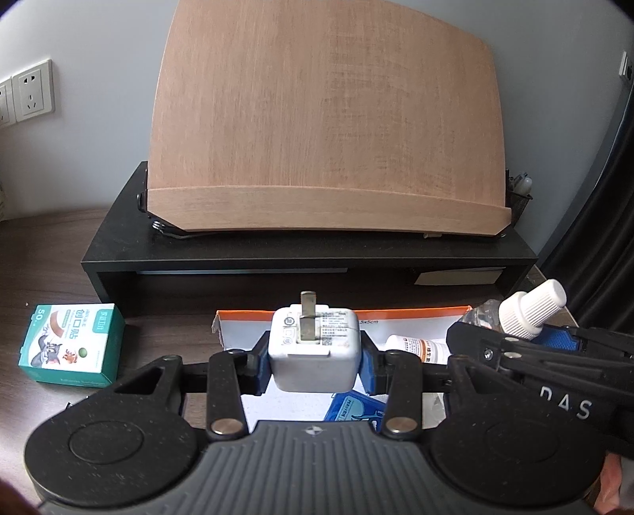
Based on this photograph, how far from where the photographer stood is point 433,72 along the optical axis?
0.833 ft

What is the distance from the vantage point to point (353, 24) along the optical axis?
0.225 metres

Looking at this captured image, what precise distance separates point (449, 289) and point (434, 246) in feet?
0.326

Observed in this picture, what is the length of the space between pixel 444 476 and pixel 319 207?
0.711 ft

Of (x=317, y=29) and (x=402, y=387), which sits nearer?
(x=402, y=387)

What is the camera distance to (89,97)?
10.02 inches

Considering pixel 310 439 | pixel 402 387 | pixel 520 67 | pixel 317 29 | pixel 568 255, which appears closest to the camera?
pixel 310 439

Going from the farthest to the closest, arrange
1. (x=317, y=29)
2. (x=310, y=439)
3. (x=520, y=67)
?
(x=520, y=67), (x=317, y=29), (x=310, y=439)

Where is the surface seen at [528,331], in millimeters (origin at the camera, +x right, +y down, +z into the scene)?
(109, 31, 121)

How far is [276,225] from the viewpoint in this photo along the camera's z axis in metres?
0.232

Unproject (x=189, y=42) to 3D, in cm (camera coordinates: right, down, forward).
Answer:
(-11.7, -21.2, 19.5)

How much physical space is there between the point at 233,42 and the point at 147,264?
212mm

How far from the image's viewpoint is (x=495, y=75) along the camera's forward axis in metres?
0.273

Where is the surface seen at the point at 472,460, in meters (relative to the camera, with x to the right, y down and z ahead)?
(0.032, 0.038, 0.045)

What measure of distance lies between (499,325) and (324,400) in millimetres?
146

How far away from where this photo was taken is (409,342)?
23.6cm

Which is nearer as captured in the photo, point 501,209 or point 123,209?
point 123,209

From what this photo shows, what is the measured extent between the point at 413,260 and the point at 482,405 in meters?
0.203

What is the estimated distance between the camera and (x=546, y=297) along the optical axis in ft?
0.365

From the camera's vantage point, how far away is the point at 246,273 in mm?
311

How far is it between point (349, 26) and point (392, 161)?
6.10 inches

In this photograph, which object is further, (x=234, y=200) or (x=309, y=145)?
(x=309, y=145)

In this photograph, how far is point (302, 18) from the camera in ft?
0.700
